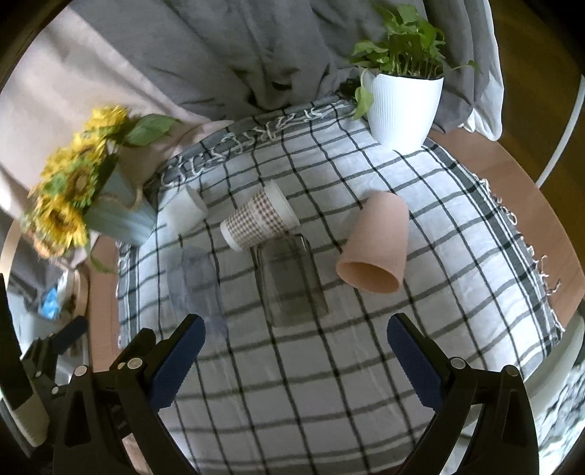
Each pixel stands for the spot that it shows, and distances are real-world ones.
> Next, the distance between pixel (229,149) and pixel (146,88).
Estimated: 24.5 cm.
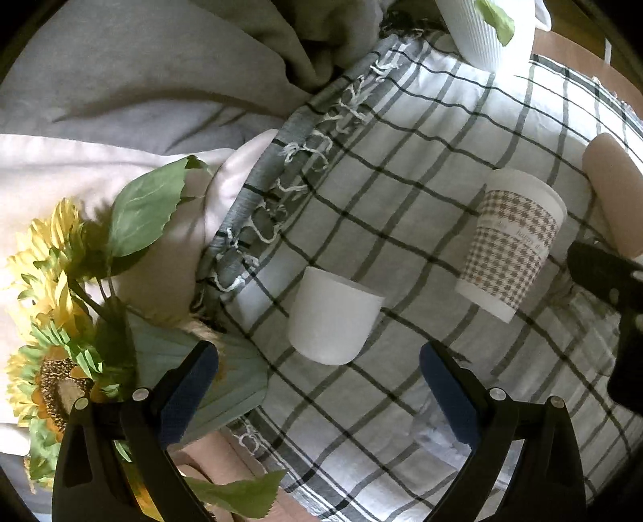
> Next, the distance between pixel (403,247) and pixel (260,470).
Estimated: 32.6 cm.
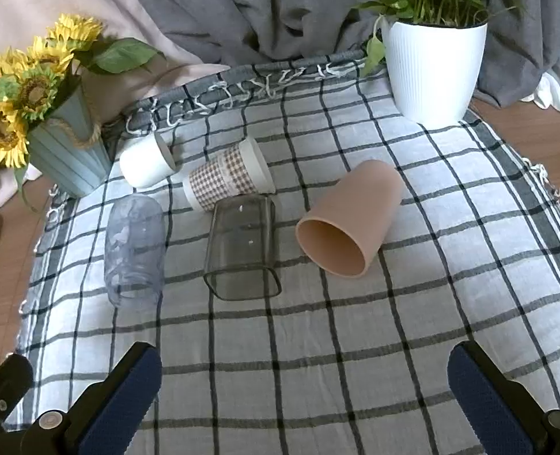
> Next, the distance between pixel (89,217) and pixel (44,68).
Estimated: 23.5 cm.
